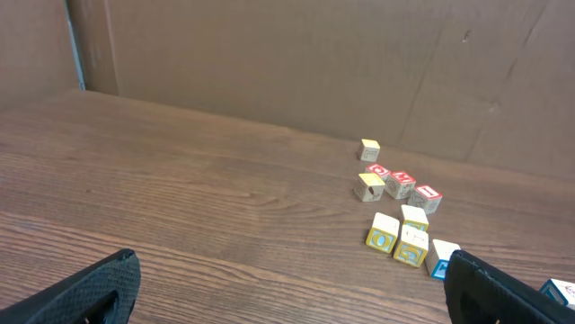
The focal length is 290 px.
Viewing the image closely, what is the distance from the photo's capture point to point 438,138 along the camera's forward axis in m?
0.594

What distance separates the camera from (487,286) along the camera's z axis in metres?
0.071

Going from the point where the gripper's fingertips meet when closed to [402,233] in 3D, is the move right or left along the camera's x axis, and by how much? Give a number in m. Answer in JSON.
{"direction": "right", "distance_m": 0.130}

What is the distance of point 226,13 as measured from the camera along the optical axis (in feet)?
1.816

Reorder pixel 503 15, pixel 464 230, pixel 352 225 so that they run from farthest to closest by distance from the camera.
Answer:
pixel 503 15 → pixel 464 230 → pixel 352 225

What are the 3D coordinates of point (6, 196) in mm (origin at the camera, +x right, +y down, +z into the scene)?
(-326, 39, 333)

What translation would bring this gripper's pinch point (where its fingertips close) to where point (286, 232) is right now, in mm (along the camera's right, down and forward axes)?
(-3, 49, 253)

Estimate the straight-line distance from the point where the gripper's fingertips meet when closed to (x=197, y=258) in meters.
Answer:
0.230

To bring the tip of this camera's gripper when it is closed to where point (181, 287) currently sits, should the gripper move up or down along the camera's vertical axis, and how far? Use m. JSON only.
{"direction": "down", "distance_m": 0.081}

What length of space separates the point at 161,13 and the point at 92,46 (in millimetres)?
199

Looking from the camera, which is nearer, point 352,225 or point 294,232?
point 294,232

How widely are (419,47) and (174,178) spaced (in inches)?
18.47

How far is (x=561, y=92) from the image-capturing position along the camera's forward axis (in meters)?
0.522

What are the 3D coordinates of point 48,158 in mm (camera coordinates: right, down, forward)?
(-338, -5, 406)

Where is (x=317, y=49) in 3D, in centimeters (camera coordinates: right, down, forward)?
(5.4, -21.4, 55.4)

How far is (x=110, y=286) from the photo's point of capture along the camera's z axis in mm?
74

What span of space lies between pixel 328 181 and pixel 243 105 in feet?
0.936

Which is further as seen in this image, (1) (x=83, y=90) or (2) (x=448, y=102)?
(1) (x=83, y=90)

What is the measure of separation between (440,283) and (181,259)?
10.34 inches

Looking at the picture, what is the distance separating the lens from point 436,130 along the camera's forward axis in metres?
0.587

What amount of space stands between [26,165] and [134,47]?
0.347m

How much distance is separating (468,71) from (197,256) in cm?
54.6

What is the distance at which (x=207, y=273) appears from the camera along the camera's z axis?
283 millimetres

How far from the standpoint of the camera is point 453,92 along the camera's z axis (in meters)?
0.548

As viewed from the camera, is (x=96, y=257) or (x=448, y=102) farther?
(x=448, y=102)

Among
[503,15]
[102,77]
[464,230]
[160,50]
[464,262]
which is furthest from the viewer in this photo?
[102,77]

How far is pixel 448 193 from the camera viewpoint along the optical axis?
0.481 m
